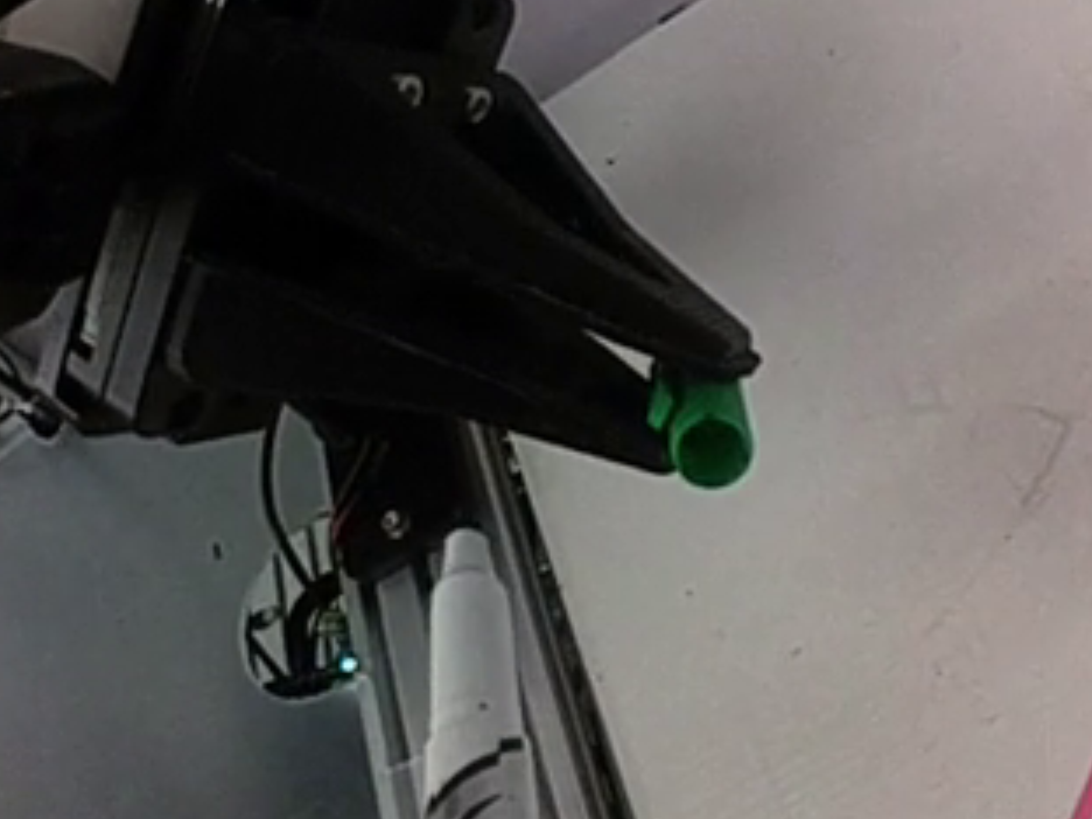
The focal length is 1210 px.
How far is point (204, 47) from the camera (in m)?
0.177
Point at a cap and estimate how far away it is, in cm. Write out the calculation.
Position in the image: (705, 432)
Edge pixels: (652, 428), (754, 428)
Size in pixels = 754 − 652 = 102 px
Actual size ≈ 1.4 cm
Distance from the camera = focal length × actual size ÷ size in pixels = 1210 × 1.4 ÷ 102 = 16.6 cm
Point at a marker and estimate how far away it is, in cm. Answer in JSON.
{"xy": [467, 806], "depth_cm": 9.9}
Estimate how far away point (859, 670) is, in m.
0.418
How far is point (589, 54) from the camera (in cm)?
72.6
